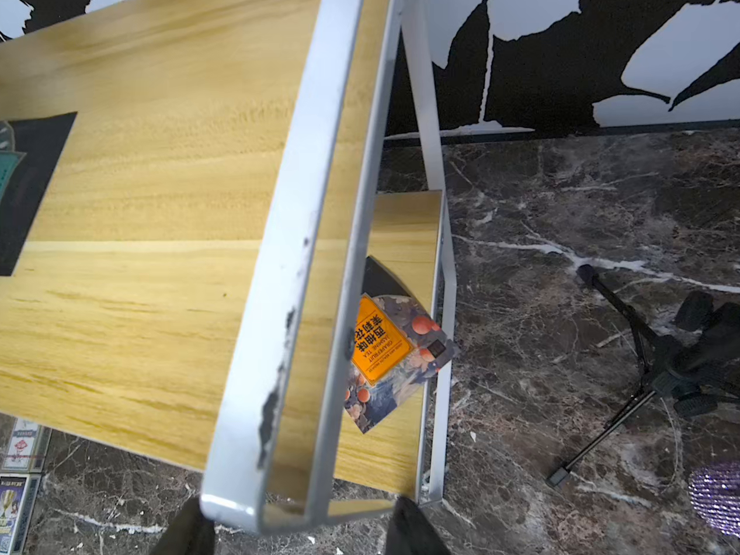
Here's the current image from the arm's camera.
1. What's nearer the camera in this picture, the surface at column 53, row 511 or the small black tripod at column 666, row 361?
the small black tripod at column 666, row 361
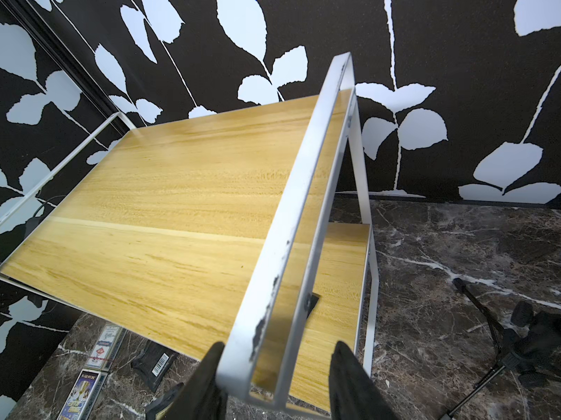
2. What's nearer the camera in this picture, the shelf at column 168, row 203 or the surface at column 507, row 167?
the shelf at column 168, row 203
